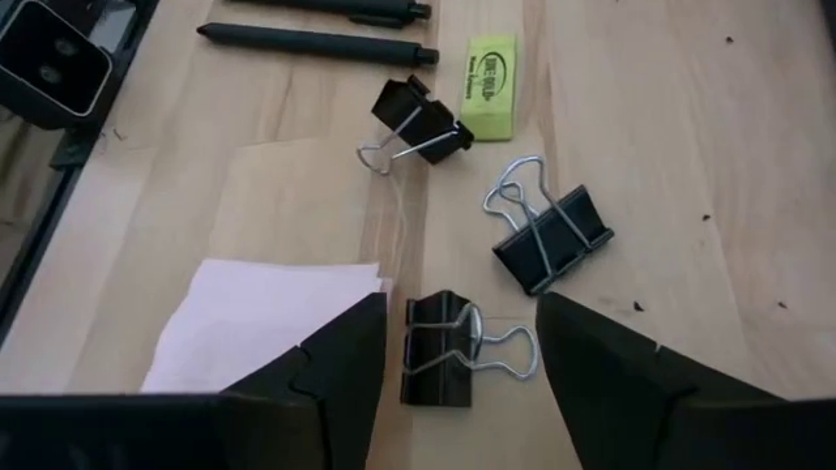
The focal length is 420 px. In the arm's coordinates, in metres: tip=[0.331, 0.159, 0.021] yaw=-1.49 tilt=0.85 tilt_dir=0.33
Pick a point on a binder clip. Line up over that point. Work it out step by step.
Binder clip: pixel (450, 351)
Spot straight below the gripper: (479, 333)
Offset right in the image ≈ -0.010 m
Offset up in the image ≈ -0.006 m
Image right, in the arm's axes = (cos(yaw), sin(yaw)) = (cos(-1.49), sin(-1.49)) = (0.081, -0.997)
Image up, in the arm's axes = (-sin(yaw), cos(yaw)) = (0.997, 0.081)
Move = offset right × image right + offset up × image up = -0.010 × (0.081, -0.997) + (-0.006) × (0.997, 0.081) = (-0.007, 0.009) m
Target = tip + move = (0.331, 0.159) + (-0.007, 0.009) = (0.324, 0.168) m
Length of the move = √((-0.007)² + 0.009²) = 0.011 m
Lined up to begin with (within 0.02 m)? 0.011 < 0.02, so yes
